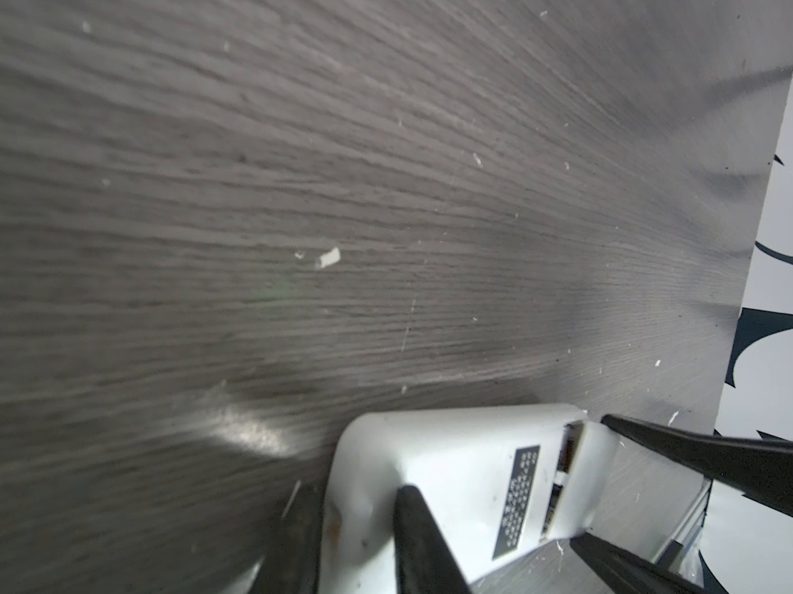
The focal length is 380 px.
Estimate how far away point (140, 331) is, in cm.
6.8
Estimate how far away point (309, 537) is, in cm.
7.6
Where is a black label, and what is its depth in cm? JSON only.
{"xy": [526, 456], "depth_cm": 12.6}
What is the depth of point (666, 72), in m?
0.207
